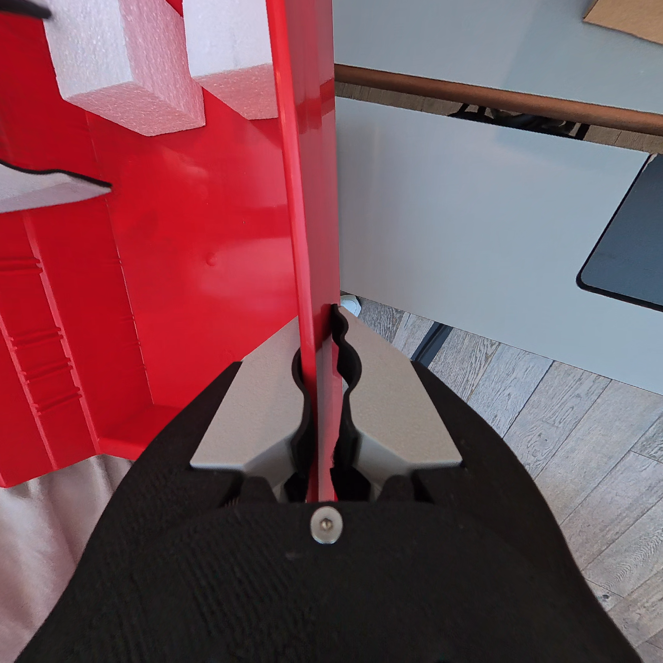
real distance the spot at pixel <605, 413> to the spot at pixel <13, 70> (centimeters) = 137.1
closest to lens, the spot at pixel <472, 601> or the spot at pixel <475, 92> = spot at pixel <472, 601>
the spot at pixel <605, 413> depth (centimeters) = 90.3
